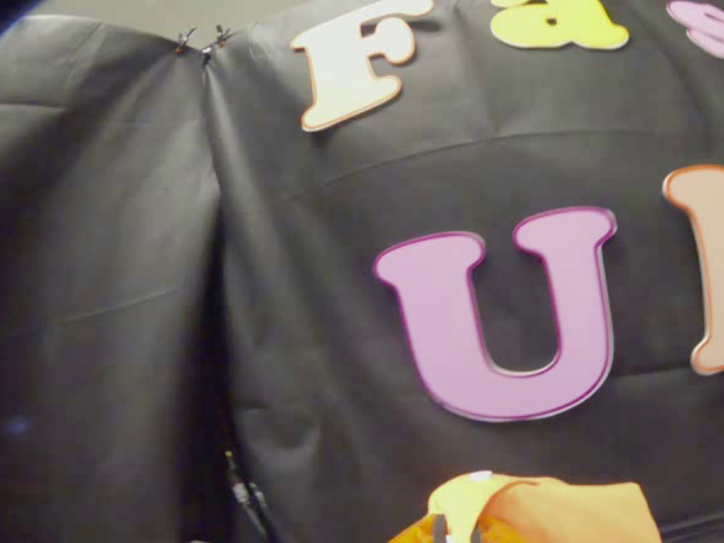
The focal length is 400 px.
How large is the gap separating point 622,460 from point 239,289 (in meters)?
0.598

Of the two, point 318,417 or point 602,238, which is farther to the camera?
point 318,417

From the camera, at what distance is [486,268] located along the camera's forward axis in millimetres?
470

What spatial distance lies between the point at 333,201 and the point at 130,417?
43.3 centimetres

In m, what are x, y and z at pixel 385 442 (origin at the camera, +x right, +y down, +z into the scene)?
(0.024, 0.266, 0.509)

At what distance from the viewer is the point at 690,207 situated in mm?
374

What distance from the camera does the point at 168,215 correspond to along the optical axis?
1.873ft

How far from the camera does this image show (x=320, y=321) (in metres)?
0.547

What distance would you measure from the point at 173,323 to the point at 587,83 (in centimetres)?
67.8

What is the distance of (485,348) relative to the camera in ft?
1.520

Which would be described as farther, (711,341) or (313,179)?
(313,179)

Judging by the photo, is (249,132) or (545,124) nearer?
(545,124)

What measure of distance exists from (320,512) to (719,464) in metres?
0.615

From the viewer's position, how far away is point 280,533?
1.770 ft

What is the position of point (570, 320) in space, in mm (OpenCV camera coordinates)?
(241, 59, 424)

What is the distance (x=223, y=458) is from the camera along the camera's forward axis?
0.548 metres

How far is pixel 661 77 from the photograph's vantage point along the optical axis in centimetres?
40.3

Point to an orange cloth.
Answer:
[591, 536]
